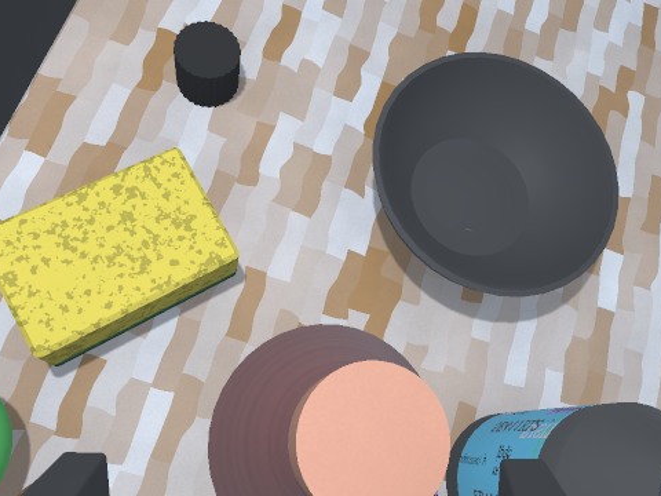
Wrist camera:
Q: In this picture, how far from the camera is pixel (499, 259)?
A: 314 mm, roughly.
Q: In this picture, how far from the camera is the bottle at pixel (336, 423)?
A: 119 mm, roughly.
Q: In this picture, how far from the camera is pixel (247, 108)?
A: 322 mm, roughly.
